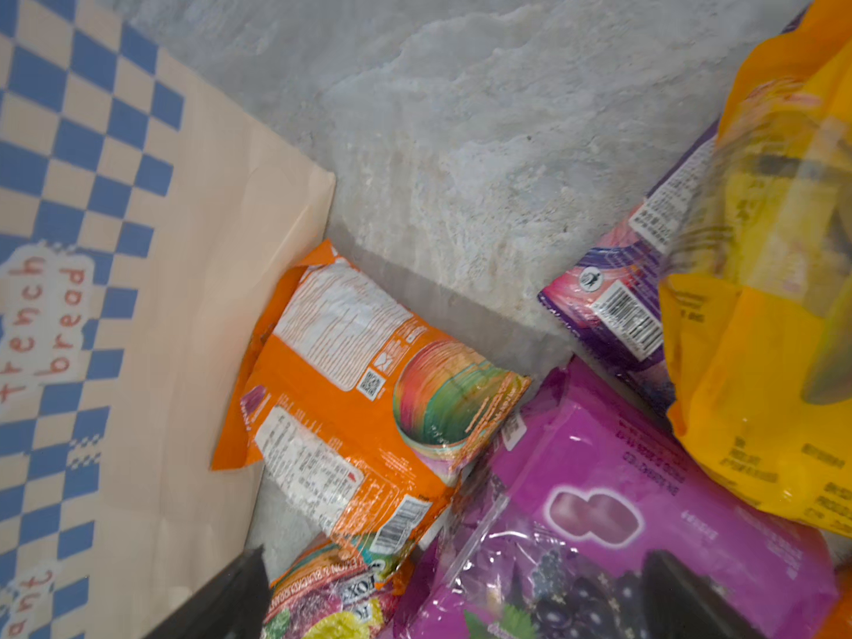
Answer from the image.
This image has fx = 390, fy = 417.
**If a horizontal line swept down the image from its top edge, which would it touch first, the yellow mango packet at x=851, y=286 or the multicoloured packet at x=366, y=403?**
the yellow mango packet

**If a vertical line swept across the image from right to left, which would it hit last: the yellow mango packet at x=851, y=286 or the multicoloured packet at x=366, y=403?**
the multicoloured packet

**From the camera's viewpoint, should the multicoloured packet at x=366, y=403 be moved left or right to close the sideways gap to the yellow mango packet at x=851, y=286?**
right

